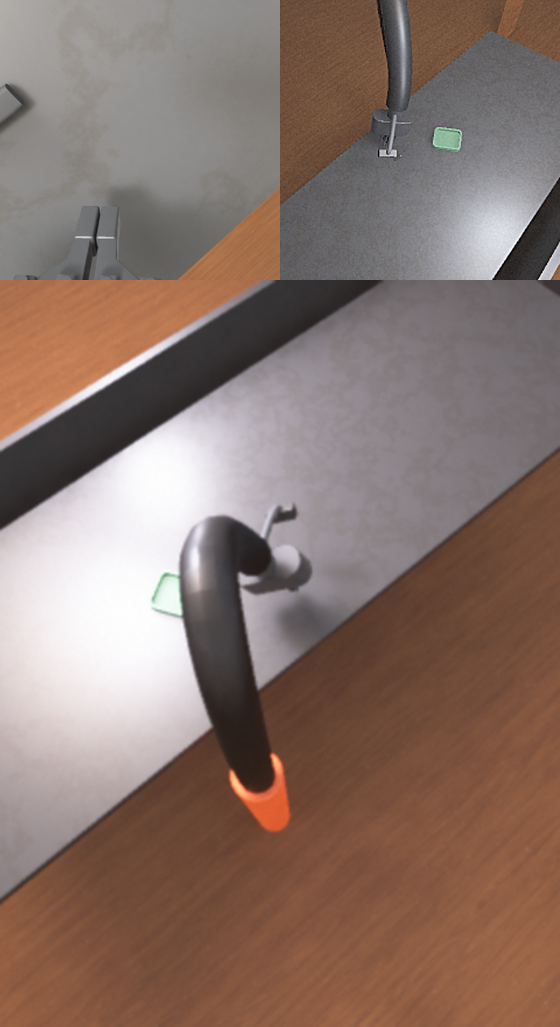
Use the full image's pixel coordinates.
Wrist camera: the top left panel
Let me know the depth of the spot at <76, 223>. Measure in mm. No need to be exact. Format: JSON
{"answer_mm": 154}
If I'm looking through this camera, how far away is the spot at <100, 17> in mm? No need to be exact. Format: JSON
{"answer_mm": 115}
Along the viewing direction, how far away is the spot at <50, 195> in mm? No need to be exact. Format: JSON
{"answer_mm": 141}
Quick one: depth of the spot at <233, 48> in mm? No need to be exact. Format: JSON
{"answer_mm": 141}
